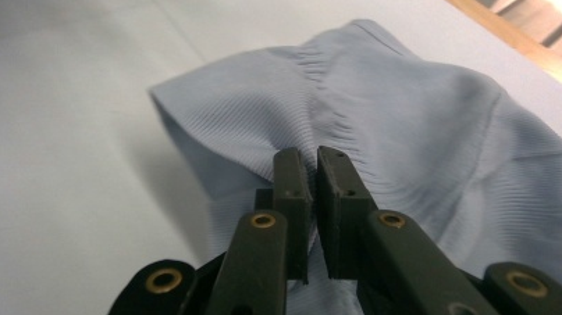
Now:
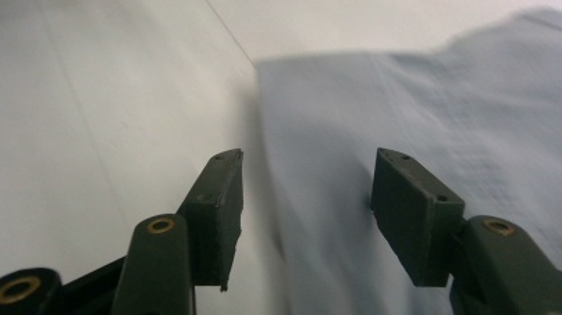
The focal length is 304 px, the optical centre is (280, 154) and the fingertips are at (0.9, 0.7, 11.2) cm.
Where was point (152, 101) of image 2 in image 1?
[134, 96]
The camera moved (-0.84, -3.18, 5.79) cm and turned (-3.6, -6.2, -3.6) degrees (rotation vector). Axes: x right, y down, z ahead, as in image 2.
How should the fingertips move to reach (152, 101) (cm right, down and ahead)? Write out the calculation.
Match in image 1: (134, 96)
Lens distortion: small
Without the rotation = (134, 96) rotated by (3.6, 6.2, 3.6) degrees = (175, 71)
Parallax in y = 71 − 101 = -30 px
Pixels from centre = 71 − 154 = -83 px
Depth = (focal length × move down − pixels from centre × move ahead) / parallax = (304 × (-3.18) − (-83) × 5.79) / (-30) = (-966.72 − (-480.57)) / (-30) = -486.15 / (-30) = 16.2 cm
Right of the camera = (x − centre x) × depth / focal length = (152 − 280) × 16.2 / 304 = -6.8 cm
Down from the camera = (y − centre y) × depth / focal length = (101 − 154) × 16.2 / 304 = -2.8 cm
From the fingertips = (right, down, depth) − fingertips = (-6.8, -2.8, 16.2) − (0.9, 0.7, 11.2) = (-7.7, -3.5, 5.0) cm
Would closing now pinch that exact spot? no
